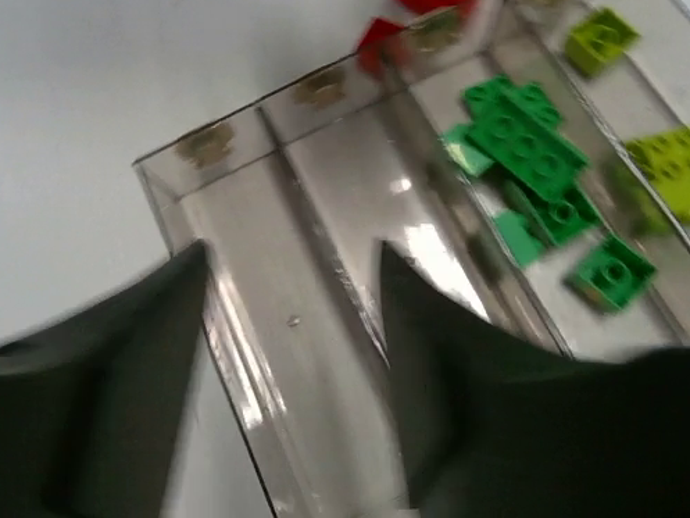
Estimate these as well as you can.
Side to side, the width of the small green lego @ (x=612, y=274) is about 0.04 meters.
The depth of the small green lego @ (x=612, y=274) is 0.31 meters.
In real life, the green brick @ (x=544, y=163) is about 0.06 meters long.
